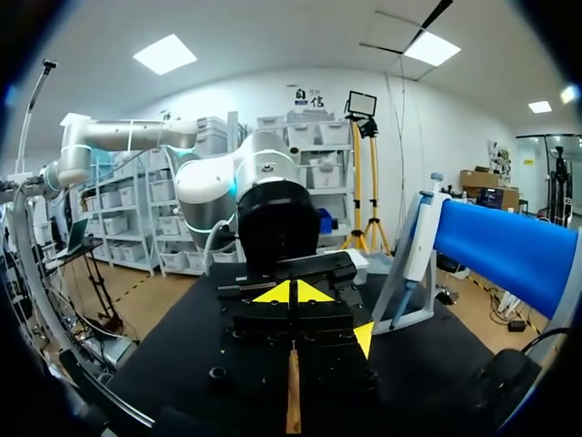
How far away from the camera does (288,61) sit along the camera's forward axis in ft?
6.240

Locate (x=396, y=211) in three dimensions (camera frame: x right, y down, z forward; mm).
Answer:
(1372, -15, 2322)

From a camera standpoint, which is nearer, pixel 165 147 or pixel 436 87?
pixel 165 147

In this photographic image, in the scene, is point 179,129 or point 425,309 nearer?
point 425,309

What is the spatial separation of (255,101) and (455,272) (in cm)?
282.8

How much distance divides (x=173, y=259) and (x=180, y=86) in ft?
7.936

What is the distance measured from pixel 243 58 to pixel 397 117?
7.122 feet

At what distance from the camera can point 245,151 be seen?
303 millimetres

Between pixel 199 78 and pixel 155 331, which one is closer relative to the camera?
pixel 155 331

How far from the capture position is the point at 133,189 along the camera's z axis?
5.962ft

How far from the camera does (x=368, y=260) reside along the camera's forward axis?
1.927ft

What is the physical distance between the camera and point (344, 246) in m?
1.782

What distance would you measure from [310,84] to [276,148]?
2404 millimetres

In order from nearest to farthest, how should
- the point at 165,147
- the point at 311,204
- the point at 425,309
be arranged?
1. the point at 311,204
2. the point at 425,309
3. the point at 165,147

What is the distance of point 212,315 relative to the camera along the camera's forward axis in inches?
15.25

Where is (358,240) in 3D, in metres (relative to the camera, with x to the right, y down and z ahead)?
(0.606, 0.266, 1.739)

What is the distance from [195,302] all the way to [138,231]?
2.774 m

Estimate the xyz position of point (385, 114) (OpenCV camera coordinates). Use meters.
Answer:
(1.218, -1.328, 2.138)

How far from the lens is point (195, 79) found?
1.943m

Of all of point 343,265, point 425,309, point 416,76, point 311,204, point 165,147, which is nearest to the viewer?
point 311,204

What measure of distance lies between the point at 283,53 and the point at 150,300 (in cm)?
315.4

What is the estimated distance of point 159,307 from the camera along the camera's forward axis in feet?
4.461

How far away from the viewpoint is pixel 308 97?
2128 millimetres
